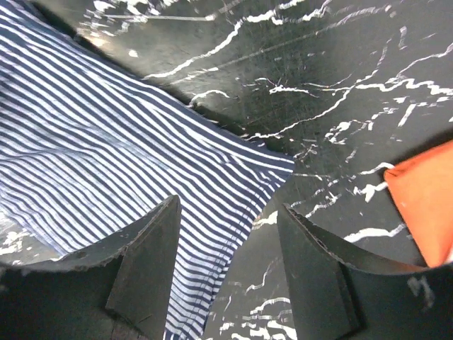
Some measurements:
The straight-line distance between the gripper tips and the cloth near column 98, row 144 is 12.2 centimetres.
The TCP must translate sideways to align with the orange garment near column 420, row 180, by 14.1 centimetres right.
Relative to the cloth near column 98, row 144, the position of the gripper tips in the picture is lower.
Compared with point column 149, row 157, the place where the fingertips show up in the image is lower.
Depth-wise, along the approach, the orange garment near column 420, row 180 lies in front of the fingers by 4.2 centimetres.
